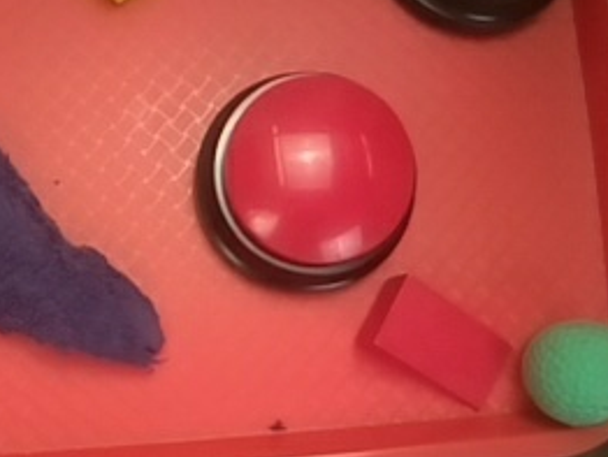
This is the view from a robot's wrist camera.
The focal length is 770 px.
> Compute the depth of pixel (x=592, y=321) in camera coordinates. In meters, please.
approximately 0.337 m
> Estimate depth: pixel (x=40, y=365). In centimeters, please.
approximately 29.0 cm
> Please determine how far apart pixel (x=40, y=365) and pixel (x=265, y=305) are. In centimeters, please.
approximately 9.4 cm
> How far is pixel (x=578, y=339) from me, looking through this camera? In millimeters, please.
approximately 312 mm
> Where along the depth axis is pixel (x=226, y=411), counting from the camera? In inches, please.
approximately 11.9 in
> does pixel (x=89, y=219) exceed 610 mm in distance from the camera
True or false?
false
